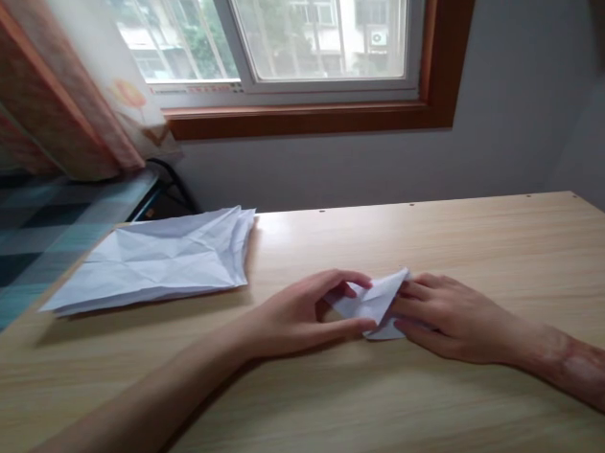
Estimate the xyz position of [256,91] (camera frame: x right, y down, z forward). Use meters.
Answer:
(-0.137, -0.582, 1.044)

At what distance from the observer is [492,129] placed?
957 mm

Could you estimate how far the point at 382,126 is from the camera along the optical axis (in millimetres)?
1029

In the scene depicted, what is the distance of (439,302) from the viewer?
1.023 feet

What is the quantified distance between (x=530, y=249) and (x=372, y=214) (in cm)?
28.6

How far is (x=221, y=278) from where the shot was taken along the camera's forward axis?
460 millimetres

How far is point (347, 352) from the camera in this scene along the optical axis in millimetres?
338

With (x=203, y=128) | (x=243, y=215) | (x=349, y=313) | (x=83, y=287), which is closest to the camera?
(x=349, y=313)

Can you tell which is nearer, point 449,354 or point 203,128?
point 449,354

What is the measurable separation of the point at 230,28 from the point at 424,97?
634 mm

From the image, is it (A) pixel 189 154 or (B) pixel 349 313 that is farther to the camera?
(A) pixel 189 154

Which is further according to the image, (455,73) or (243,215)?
(455,73)

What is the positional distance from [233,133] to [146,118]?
0.748 ft

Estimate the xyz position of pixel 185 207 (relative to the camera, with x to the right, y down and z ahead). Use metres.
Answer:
(-0.390, -0.095, 1.258)

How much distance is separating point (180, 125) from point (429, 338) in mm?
1116

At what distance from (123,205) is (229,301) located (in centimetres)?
66.4

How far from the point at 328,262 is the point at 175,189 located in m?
0.901

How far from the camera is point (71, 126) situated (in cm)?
89.8

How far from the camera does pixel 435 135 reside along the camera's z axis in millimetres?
1022

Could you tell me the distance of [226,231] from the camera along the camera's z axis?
21.55 inches

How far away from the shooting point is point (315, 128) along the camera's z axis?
42.15 inches

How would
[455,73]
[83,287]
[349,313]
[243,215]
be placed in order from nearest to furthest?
[349,313] < [83,287] < [243,215] < [455,73]

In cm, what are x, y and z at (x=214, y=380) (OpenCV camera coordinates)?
(-7.1, 18.2, 31.6)
